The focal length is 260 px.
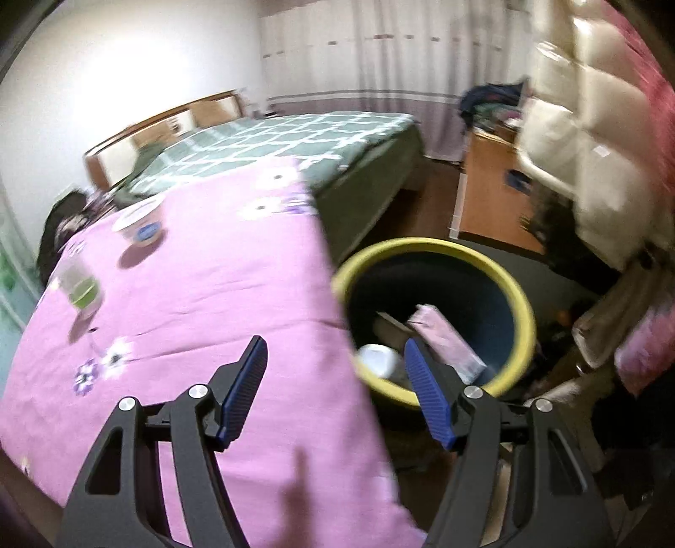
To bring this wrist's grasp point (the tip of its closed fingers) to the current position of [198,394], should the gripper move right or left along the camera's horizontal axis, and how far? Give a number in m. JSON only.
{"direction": "left", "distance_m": 0.045}

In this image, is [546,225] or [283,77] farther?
[283,77]

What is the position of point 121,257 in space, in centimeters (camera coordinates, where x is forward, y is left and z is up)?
(31.4, 34.5, 3.0)

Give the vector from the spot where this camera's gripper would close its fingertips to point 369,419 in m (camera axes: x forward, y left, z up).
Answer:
(0.025, -0.022, -0.059)

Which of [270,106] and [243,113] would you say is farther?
[270,106]

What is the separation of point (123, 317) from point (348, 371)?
0.833ft

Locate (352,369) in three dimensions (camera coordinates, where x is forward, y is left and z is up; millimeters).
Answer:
(186, -13, -70)

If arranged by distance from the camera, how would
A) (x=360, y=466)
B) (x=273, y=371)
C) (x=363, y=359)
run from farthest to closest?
(x=363, y=359) > (x=273, y=371) > (x=360, y=466)

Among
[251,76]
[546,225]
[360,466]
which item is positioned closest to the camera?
[360,466]

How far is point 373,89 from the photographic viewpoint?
7.625 feet

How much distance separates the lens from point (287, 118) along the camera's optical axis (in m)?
2.154

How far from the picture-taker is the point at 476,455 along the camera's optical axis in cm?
4.6

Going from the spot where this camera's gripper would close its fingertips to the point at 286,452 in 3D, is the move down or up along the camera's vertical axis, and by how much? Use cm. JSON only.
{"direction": "down", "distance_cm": 6.9}

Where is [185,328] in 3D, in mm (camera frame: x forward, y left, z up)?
(204, 135, -47)

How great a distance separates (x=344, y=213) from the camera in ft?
3.298

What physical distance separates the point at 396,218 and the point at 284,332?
169.7 centimetres

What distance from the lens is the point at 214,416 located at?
6.4 centimetres

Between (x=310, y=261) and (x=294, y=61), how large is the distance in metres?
3.458

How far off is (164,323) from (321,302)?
0.510 ft

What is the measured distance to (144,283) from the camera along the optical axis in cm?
25.8

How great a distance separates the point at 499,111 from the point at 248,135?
6.497 ft

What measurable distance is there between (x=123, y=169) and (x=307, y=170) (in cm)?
200.4

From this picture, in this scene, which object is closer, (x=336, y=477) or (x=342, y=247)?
(x=336, y=477)

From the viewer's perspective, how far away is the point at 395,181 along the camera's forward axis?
57.21 inches

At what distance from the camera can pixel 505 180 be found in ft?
2.593

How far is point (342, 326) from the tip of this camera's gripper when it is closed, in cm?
9.3

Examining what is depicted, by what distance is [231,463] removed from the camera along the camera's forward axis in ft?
0.396
